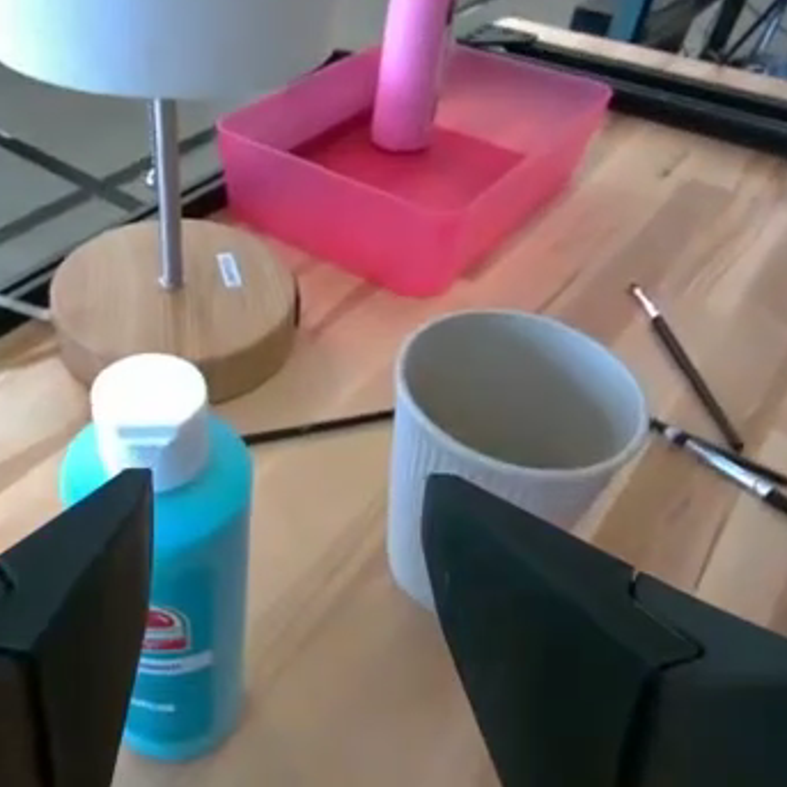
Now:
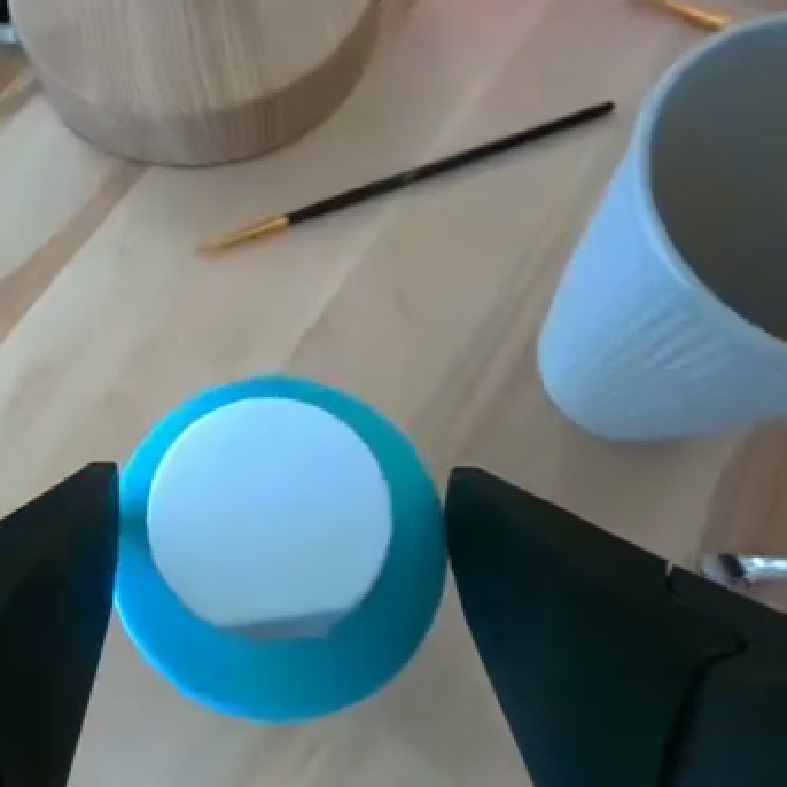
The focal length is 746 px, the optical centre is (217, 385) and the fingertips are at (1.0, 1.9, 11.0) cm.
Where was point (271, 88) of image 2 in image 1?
[212, 356]
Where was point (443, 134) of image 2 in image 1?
[331, 407]
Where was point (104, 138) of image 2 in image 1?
[94, 381]
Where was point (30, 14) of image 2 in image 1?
[64, 299]
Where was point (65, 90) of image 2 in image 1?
[76, 343]
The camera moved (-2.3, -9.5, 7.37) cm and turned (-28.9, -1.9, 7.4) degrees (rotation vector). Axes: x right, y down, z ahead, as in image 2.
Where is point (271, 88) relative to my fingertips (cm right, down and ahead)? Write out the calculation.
Match in image 1: (212, 356)
Lens distortion: small
Corrected for the turn = (212, 356) rotated by (28.9, 1.9, -7.4) degrees = (207, -65)
Shift in y = -65 - 88 = -153 px
Pixels from centre = -65 - 385 = -450 px
Depth = (focal length · move down - pixels from centre · move ahead) / shift = (746 · (-9.5) - (-450) · 7.37) / (-153) = (-7087 - (-3316.5)) / (-153) = -3770.5 / (-153) = 24.6 cm
Right of the camera = (x - centre x) · depth / focal length = (271 - 217) · 24.6 / 746 = 1.8 cm
Down from the camera = (y - centre y) · depth / focal length = (88 - 385) · 24.6 / 746 = -9.8 cm
From the fingertips = (right, down, depth) - fingertips = (1.8, -9.8, 24.6) - (1.0, 1.9, 11.0) = (0.8, -11.7, 13.6) cm
If I closed now, would that point be between the fingertips? no
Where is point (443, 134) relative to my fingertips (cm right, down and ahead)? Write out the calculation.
Match in image 1: (331, 407)
Lens distortion: small
Corrected for the turn = (331, 407) rotated by (28.9, 1.9, -7.4) degrees = (349, -19)
Shift in y = -19 - 134 = -153 px
Pixels from centre = -19 - 385 = -404 px
Depth = (focal length · move down - pixels from centre · move ahead) / shift = (746 · (-9.5) - (-404) · 7.37) / (-153) = (-7087 - (-2977.48)) / (-153) = -4109.52 / (-153) = 26.9 cm
Right of the camera = (x - centre x) · depth / focal length = (443 - 217) · 26.9 / 746 = 8.1 cm
Down from the camera = (y - centre y) · depth / focal length = (134 - 385) · 26.9 / 746 = -9.1 cm
From the fingertips = (right, down, depth) - fingertips = (8.1, -9.1, 26.9) - (1.0, 1.9, 11.0) = (7.1, -11.0, 15.9) cm
If I closed now, would that point be between the fingertips? no
